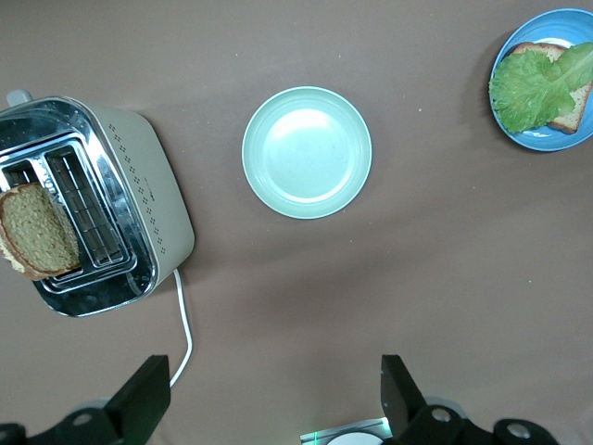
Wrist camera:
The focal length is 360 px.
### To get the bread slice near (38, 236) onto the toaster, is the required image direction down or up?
up

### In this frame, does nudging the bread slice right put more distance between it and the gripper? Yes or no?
no

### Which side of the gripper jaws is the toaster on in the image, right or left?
left

